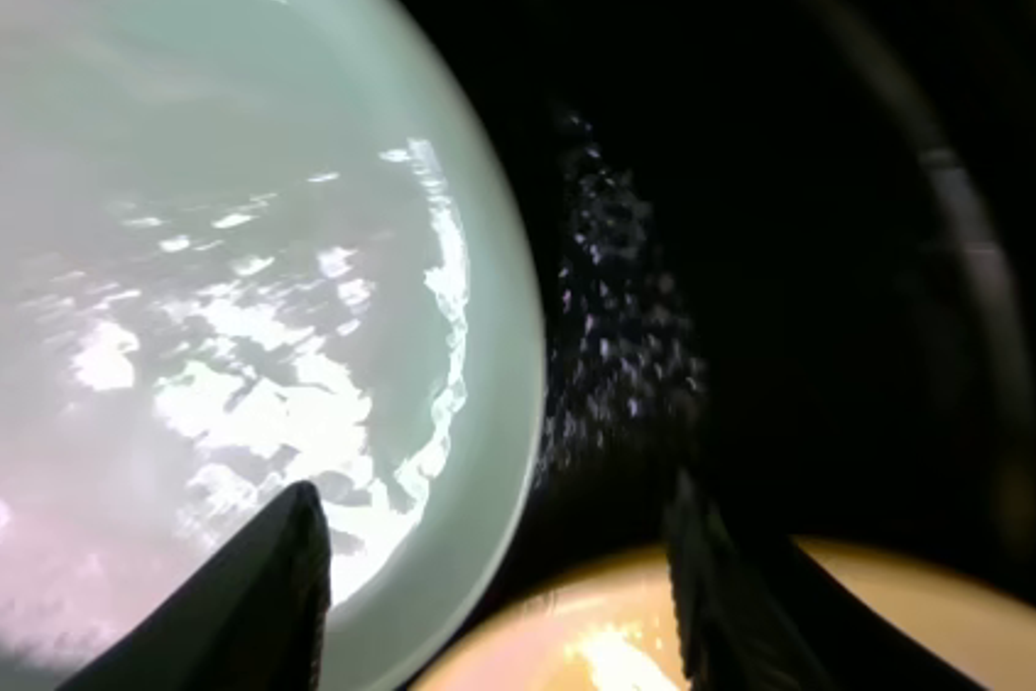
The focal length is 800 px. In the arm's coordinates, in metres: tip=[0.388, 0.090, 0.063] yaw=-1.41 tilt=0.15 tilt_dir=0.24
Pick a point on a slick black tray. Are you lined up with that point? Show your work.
Slick black tray: at (777, 177)
Going straight down, the gripper lands at: (483, 329)
Offset right in the picture ≈ 0.056 m
Offset up in the picture ≈ 0.030 m
Picture right, in the arm's axes = (cos(yaw), sin(yaw)) = (cos(-1.41), sin(-1.41)) = (0.160, -0.987)
Picture up, in the arm's axes = (-sin(yaw), cos(yaw)) = (0.987, 0.160)
Move = offset right × picture right + offset up × picture up = 0.056 × (0.160, -0.987) + 0.030 × (0.987, 0.160) = (0.039, -0.050) m
Target = tip + move = (0.388, 0.090) + (0.039, -0.050) = (0.427, 0.040) m
Length of the move = √(0.039² + (-0.050)²) = 0.063 m
Lined up (within 0.02 m)? 0.063 ≥ 0.02, so no
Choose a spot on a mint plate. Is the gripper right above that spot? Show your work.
Mint plate: at (69, 229)
Going straight down, the gripper lands at: (483, 329)
Offset right in the picture ≈ -0.081 m
Offset up in the picture ≈ 0.020 m
Picture right, in the arm's axes = (cos(yaw), sin(yaw)) = (cos(-1.41), sin(-1.41)) = (0.160, -0.987)
Picture up, in the arm's axes = (-sin(yaw), cos(yaw)) = (0.987, 0.160)
Move = offset right × picture right + offset up × picture up = -0.081 × (0.160, -0.987) + 0.020 × (0.987, 0.160) = (0.007, 0.083) m
Target = tip + move = (0.388, 0.090) + (0.007, 0.083) = (0.395, 0.173) m
Length of the move = √(0.007² + 0.083²) = 0.083 m
Lined up (within 0.02 m)? 0.083 ≥ 0.02, so no
